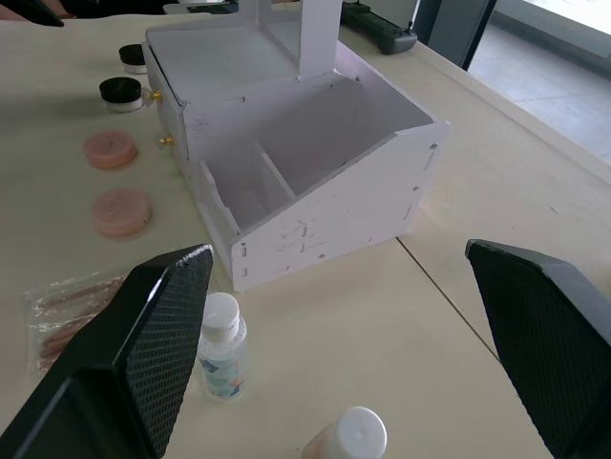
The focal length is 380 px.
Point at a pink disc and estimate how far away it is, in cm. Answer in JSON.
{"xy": [121, 210], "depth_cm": 36.2}
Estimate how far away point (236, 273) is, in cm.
30.8
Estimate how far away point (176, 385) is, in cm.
7.5
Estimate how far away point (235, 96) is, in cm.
32.0
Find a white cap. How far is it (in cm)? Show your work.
Location: (221, 311)
Endpoints: (218, 342), (222, 293)
Size in the image = √((222 - 218)² + (342 - 293)²) = 49 px
True size ≈ 2.7 cm
Depth = focal length × true size / size in the image = 380 × 2.7 / 49 = 20.9 cm
